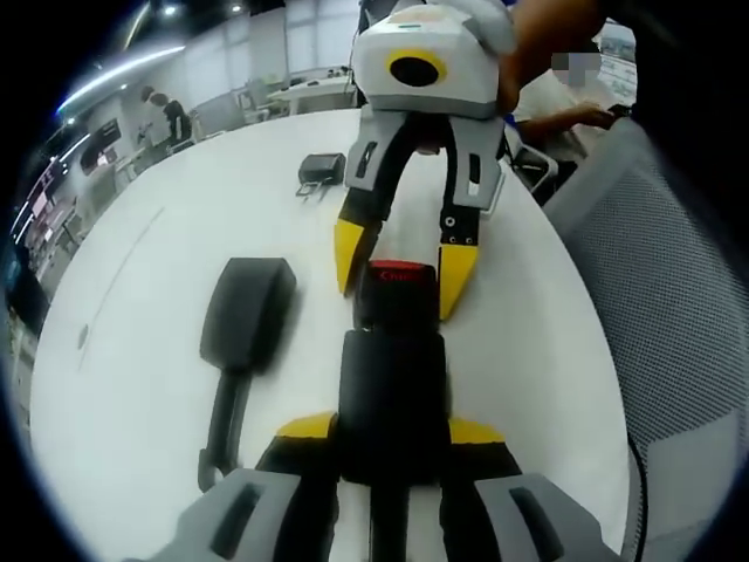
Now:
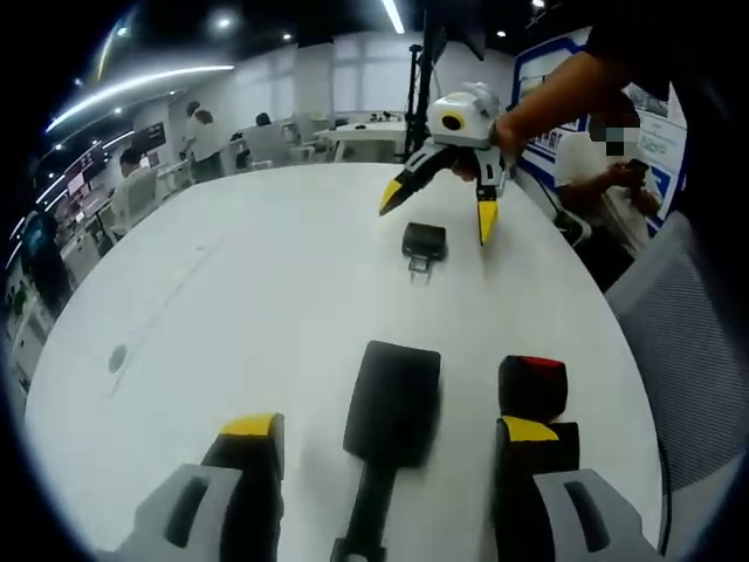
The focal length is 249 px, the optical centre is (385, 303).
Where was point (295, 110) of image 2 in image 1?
[250, 77]
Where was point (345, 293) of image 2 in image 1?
[243, 227]
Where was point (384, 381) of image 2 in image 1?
[235, 286]
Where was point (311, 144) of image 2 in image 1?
[266, 107]
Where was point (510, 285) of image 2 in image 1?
[410, 197]
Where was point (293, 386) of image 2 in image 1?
[190, 310]
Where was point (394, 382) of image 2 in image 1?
[243, 285]
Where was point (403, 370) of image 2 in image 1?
[252, 275]
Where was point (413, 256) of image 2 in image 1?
[306, 184]
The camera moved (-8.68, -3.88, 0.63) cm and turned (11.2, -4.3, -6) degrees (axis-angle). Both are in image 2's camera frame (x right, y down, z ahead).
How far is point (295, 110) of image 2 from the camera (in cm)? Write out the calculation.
In image 1: (250, 77)
Lens distortion: too large to triangulate
Estimated depth ≈ 365.8 cm
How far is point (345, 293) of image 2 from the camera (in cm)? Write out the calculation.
In image 1: (243, 227)
Lens distortion: too large to triangulate
Estimated depth ≈ 24.0 cm
